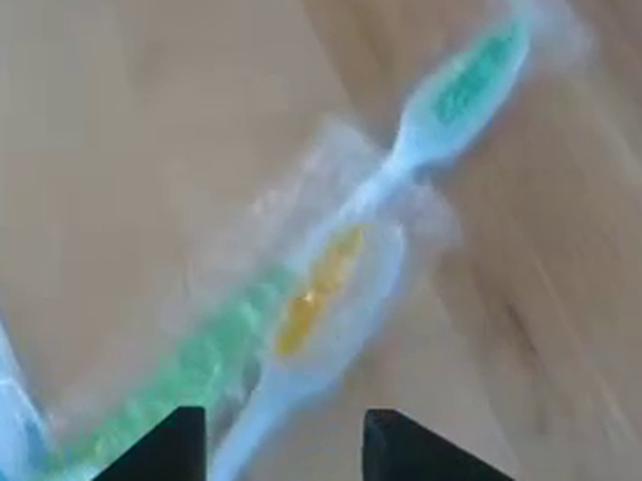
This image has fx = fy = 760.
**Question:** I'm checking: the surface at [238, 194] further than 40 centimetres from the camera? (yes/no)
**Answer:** no

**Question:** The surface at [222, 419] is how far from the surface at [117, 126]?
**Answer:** 7.4 centimetres

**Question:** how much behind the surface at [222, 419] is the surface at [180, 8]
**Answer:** 4.9 centimetres

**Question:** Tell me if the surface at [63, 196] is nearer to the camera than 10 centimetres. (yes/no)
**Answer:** no

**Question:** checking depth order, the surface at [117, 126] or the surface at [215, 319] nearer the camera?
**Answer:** the surface at [215, 319]

